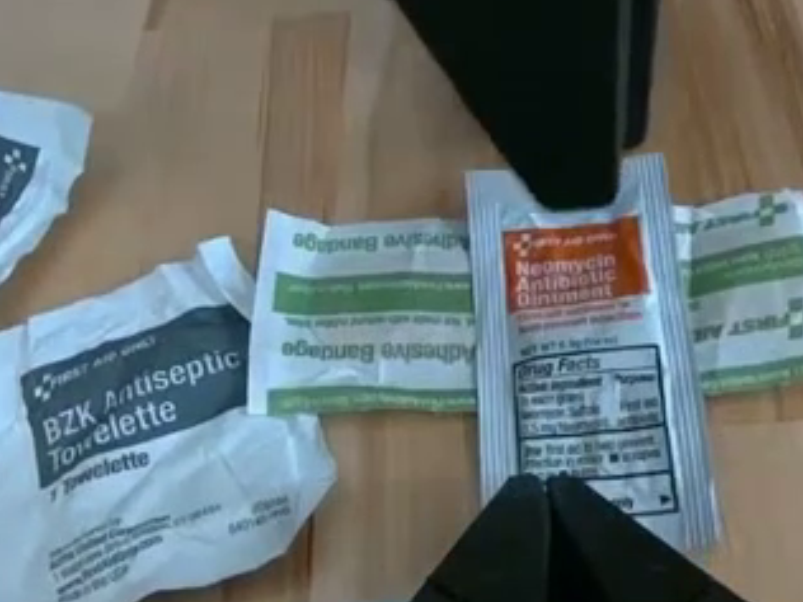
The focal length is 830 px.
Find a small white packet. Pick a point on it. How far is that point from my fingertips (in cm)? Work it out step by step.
Where the fingertips would meet: pixel (555, 503), depth ~ 10.9 cm
Small white packet: pixel (367, 323), depth ~ 12.2 cm
Ahead = object depth - fingertip depth = 12.2 - 10.9 = 1.3 cm
Right of the fingertips ~ -2.7 cm
Down from the fingertips ~ -2.4 cm
Total distance = sqrt(ahead**2 + right**2 + down**2) = sqrt(1.3**2 + (-2.7)**2 + (-2.4)**2) = 3.8 cm
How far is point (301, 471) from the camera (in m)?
0.113
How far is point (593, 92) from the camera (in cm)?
10.1
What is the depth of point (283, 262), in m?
0.127
